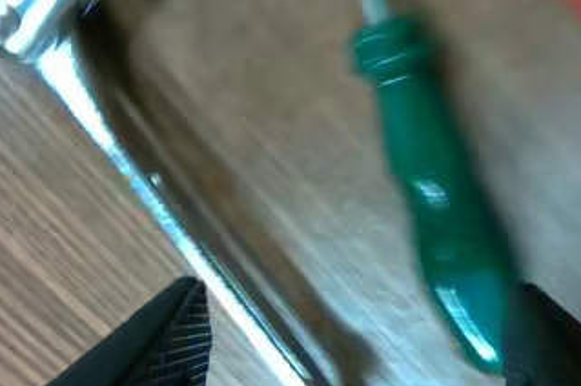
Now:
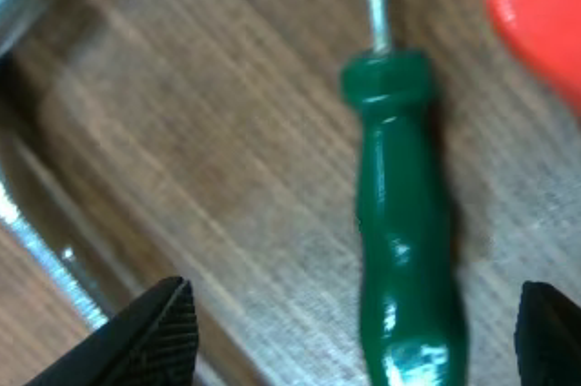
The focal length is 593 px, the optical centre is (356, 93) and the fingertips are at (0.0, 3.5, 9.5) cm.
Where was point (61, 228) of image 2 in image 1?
[148, 157]
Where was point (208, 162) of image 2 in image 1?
[279, 102]
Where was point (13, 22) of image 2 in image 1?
out of view
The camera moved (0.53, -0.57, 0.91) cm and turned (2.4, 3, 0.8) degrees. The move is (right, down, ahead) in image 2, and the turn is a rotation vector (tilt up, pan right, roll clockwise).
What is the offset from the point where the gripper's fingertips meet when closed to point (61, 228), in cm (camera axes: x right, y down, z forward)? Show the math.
Match in image 1: (148, 157)
Lens distortion: small
Corrected for the turn = (148, 157) rotated by (-2.4, -3, -0.8) degrees = (112, 187)
Disparity in x = 112 - 61 = 51 px
Pixels from centre = 112 - 356 = -244 px
Depth = (focal length × move right - pixels from centre × move ahead) / disparity = (593 × 0.53 - (-244) × 0.91) / 51 = (314.29 - (-222.04)) / 51 = 536.33 / 51 = 10.5 cm
Right of the camera = (x - centre x) × depth / focal length = (61 - 356) × 10.5 / 593 = -5.2 cm
Down from the camera = (y - centre y) × depth / focal length = (228 - 93) × 10.5 / 593 = 2.4 cm
From the fingertips = (right, down, depth) - fingertips = (-5.2, 2.4, 10.5) - (0.0, 3.5, 9.5) = (-5.2, -1.1, 1.0) cm
Between the fingers? no
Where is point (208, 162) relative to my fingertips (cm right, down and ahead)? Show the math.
Match in image 1: (279, 102)
Lens distortion: small
Corrected for the turn = (279, 102) rotated by (-2.4, -3, -0.8) degrees = (247, 128)
Disparity in x = 247 - 208 = 39 px
Pixels from centre = 247 - 356 = -109 px
Depth = (focal length × move right - pixels from centre × move ahead) / disparity = (593 × 0.53 - (-109) × 0.91) / 39 = (314.29 - (-99.19)) / 39 = 413.48 / 39 = 10.6 cm
Right of the camera = (x - centre x) × depth / focal length = (208 - 356) × 10.6 / 593 = -2.6 cm
Down from the camera = (y - centre y) × depth / focal length = (162 - 93) × 10.6 / 593 = 1.2 cm
From the fingertips = (right, down, depth) - fingertips = (-2.6, 1.2, 10.6) - (0.0, 3.5, 9.5) = (-2.6, -2.3, 1.1) cm
Between the fingers? no
